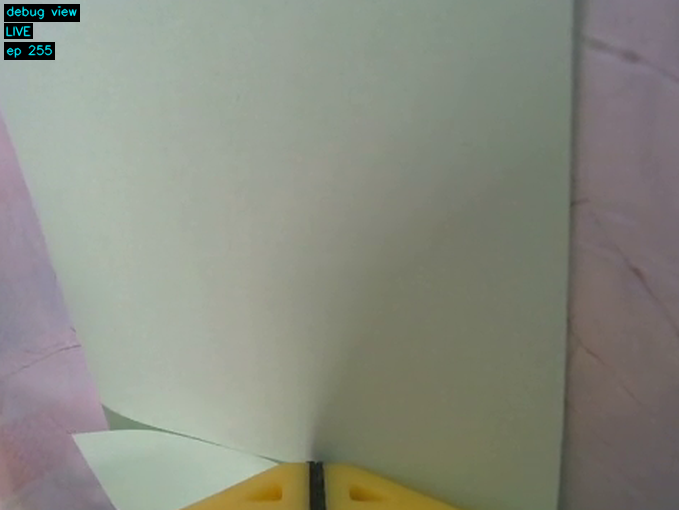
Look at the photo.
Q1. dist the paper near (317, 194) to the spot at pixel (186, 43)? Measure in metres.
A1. About 0.031 m, straight-line.

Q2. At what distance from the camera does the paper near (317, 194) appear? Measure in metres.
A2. 0.076 m or so.

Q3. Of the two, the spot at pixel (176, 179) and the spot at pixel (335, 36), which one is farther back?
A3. The farther one is the spot at pixel (176, 179).

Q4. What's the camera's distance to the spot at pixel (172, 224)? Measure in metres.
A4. Around 0.097 m.

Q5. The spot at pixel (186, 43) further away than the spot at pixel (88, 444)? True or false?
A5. false

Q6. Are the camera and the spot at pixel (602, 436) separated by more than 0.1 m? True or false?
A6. false

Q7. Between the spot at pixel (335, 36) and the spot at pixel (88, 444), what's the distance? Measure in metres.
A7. Around 0.128 m, point to point.

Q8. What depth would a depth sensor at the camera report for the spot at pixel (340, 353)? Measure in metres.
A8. Looks like 0.082 m.

